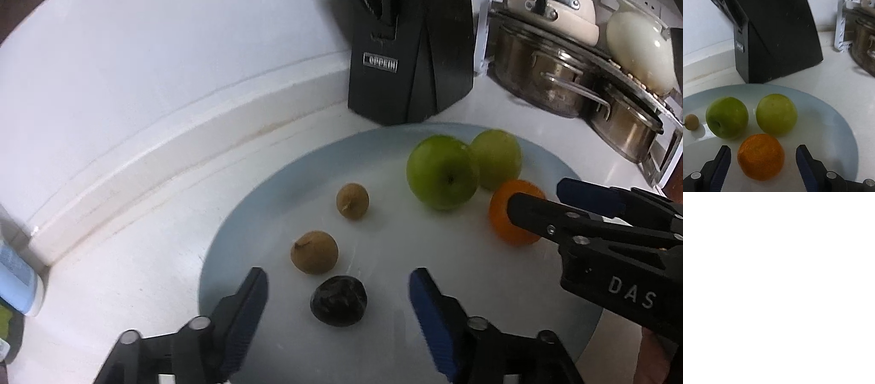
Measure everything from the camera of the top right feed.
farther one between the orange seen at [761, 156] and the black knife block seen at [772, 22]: the black knife block
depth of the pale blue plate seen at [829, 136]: 0.150 metres
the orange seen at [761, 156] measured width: 0.042 metres
